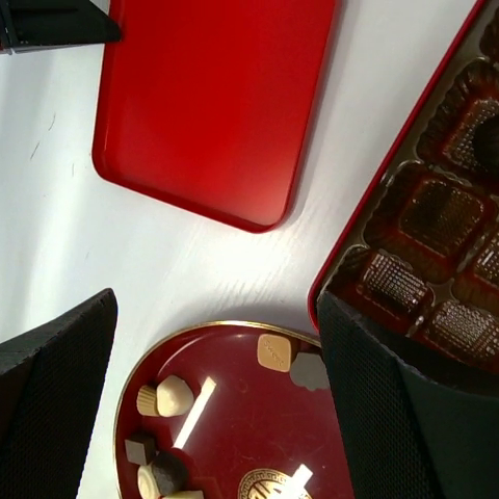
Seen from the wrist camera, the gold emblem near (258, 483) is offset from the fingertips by 3 centimetres right.
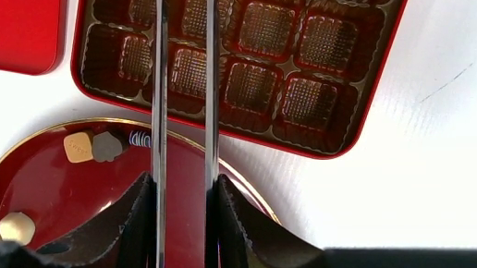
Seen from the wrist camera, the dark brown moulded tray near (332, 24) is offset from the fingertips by 10 centimetres right.
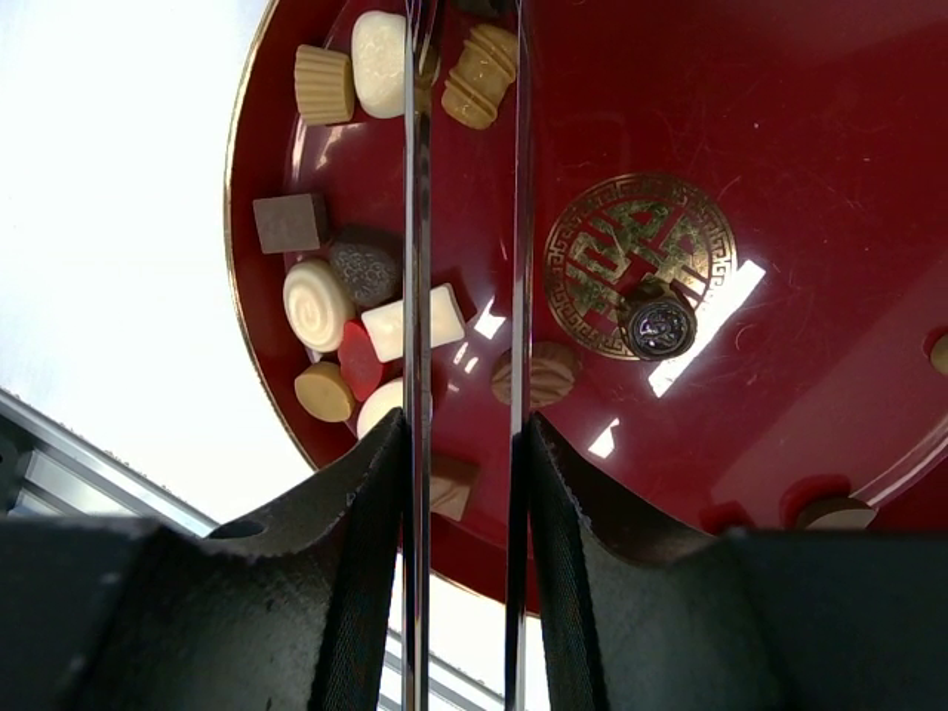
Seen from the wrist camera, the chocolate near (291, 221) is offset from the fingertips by 7 centimetres left.
